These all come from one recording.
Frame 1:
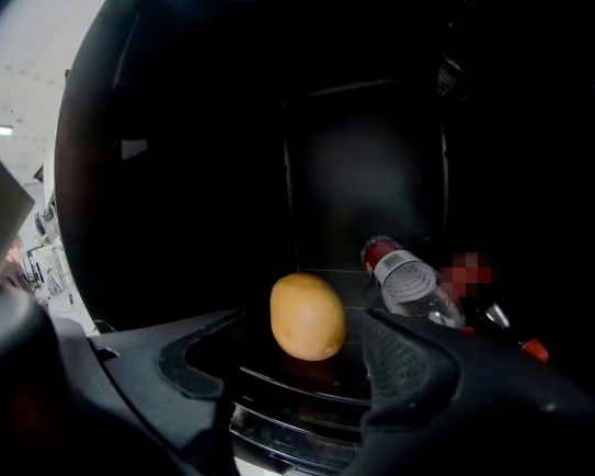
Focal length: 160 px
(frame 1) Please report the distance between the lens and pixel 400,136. 8.9in
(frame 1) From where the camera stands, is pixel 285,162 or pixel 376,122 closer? pixel 376,122
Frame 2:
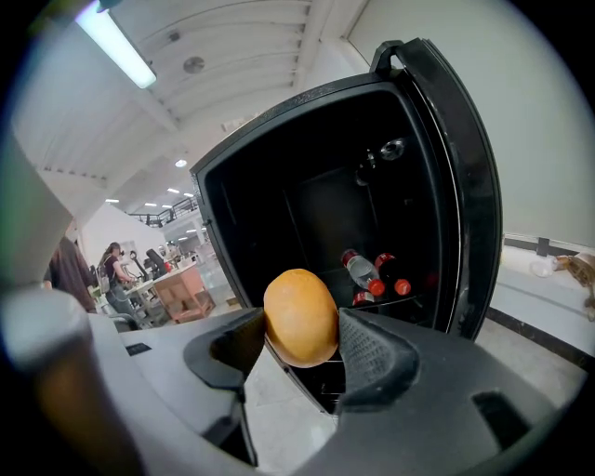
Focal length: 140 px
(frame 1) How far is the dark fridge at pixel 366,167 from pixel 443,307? 9.5in
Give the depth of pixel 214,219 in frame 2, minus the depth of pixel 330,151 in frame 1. -1.8in
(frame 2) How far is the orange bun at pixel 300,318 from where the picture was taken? 3.6in
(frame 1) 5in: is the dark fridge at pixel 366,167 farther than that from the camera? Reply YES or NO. YES
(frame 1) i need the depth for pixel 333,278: 13.5in
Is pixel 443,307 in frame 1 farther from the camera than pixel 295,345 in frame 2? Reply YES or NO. YES
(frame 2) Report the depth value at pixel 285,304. 3.8in
